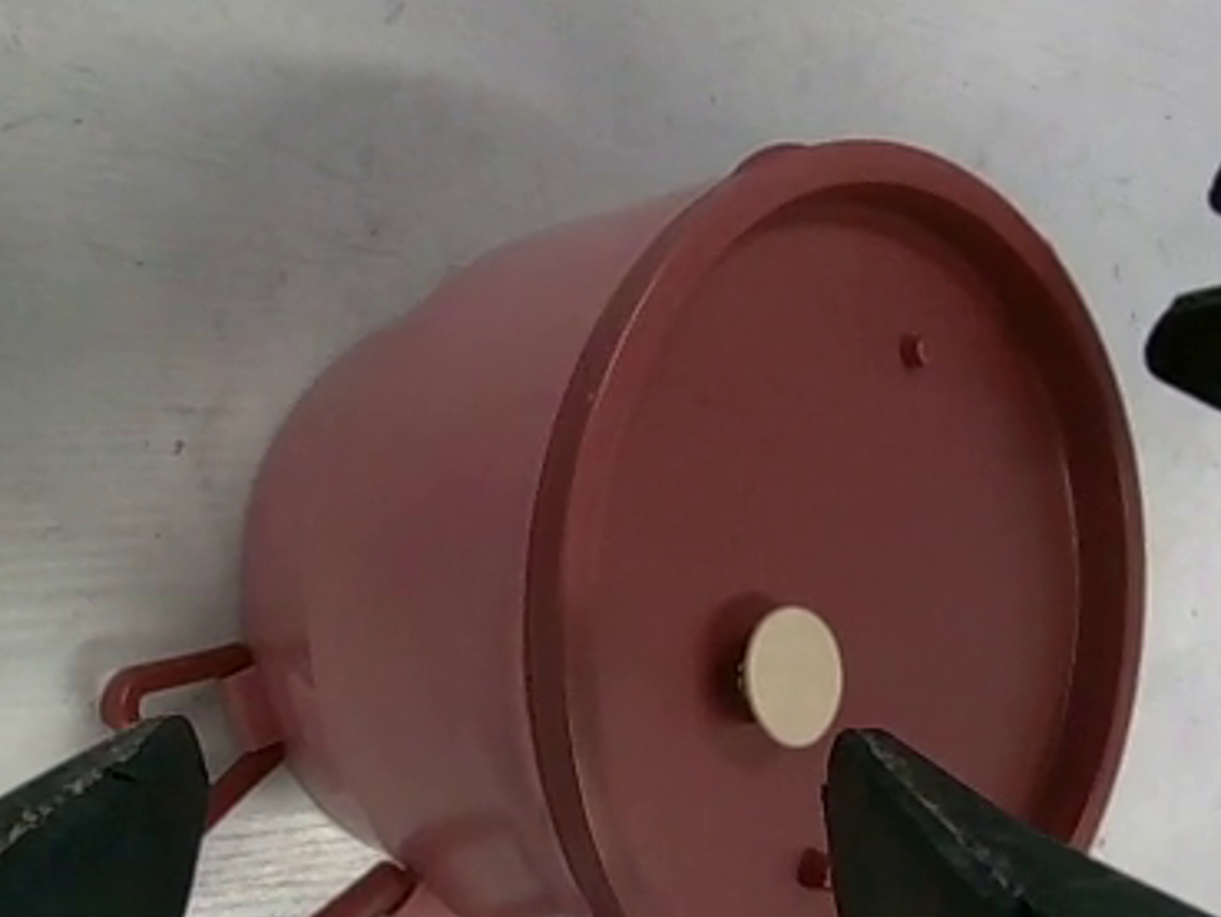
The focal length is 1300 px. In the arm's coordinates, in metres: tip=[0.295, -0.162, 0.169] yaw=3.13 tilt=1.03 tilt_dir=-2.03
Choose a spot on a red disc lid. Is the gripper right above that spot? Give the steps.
Red disc lid: pixel (838, 504)
Going straight down, the gripper lands at: (134, 691)
Error right in the picture ≈ 0.077 m
Error up in the picture ≈ 0.034 m
Picture right, in the arm's axes = (cos(yaw), sin(yaw)) = (cos(3.13), sin(3.13)) = (-1.000, 0.012)
Picture up, in the arm's axes = (-sin(yaw), cos(yaw)) = (-0.012, -1.000)
Move = error right × picture right + error up × picture up = 0.077 × (-1.000, 0.012) + 0.034 × (-0.012, -1.000) = (-0.077, -0.033) m
New position = tip + move = (0.295, -0.162) + (-0.077, -0.033) = (0.218, -0.195) m
Length of the move = √((-0.077)² + (-0.033)²) = 0.084 m
Lined up (within 0.02 m)? 0.084 ≥ 0.02, so no
